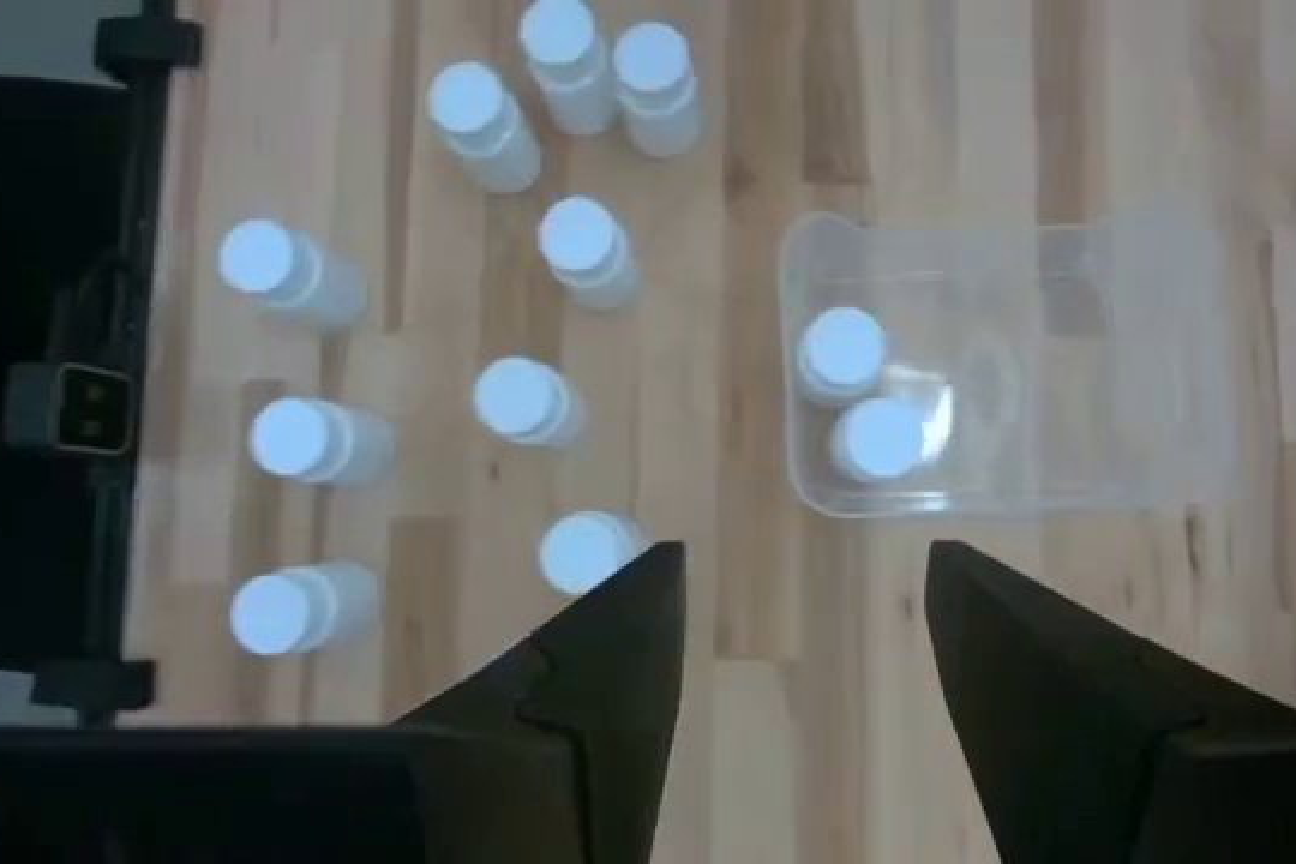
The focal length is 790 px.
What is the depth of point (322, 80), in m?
0.444
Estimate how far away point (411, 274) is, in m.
0.433
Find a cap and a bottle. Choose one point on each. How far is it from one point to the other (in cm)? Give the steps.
Cap: at (517, 397), depth ≈ 35.5 cm
Bottle: at (474, 109), depth ≈ 36.9 cm
Gap in the image plane ≈ 13.9 cm
Depth gap = 36.9 − 35.5 = 1.4 cm
Straight-line distance = √(gap in the image plane² + depth gap²) = √(13.9² + 1.4²) = 14.0 cm
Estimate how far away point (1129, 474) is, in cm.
42.0
